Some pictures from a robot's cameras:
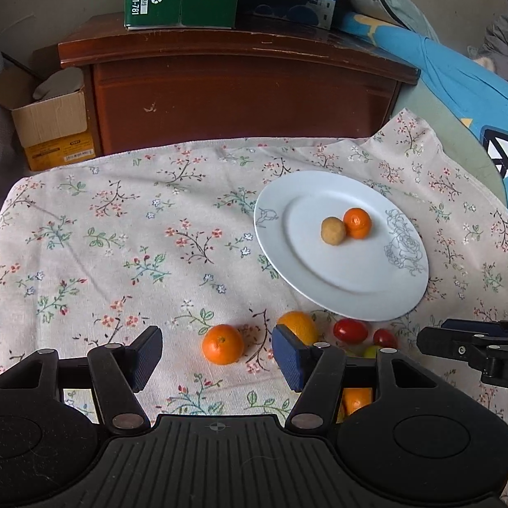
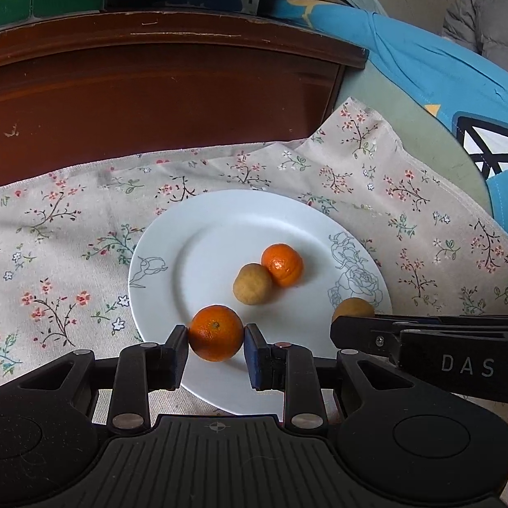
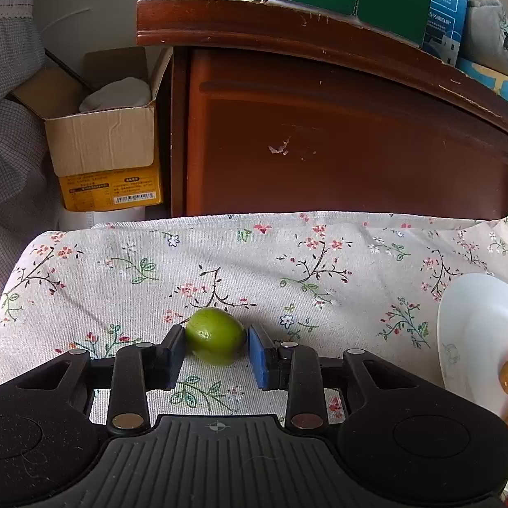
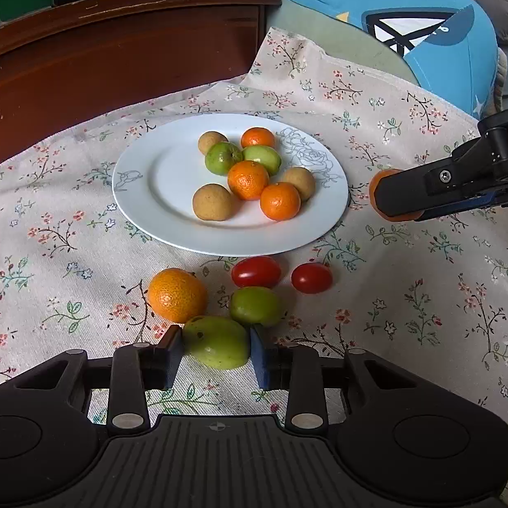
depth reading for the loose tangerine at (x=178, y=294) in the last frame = 161 millimeters
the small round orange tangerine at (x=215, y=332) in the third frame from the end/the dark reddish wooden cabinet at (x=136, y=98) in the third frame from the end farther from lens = the dark reddish wooden cabinet
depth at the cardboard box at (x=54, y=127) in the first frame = 403 millimeters
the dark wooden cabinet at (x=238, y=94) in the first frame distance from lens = 335 millimeters
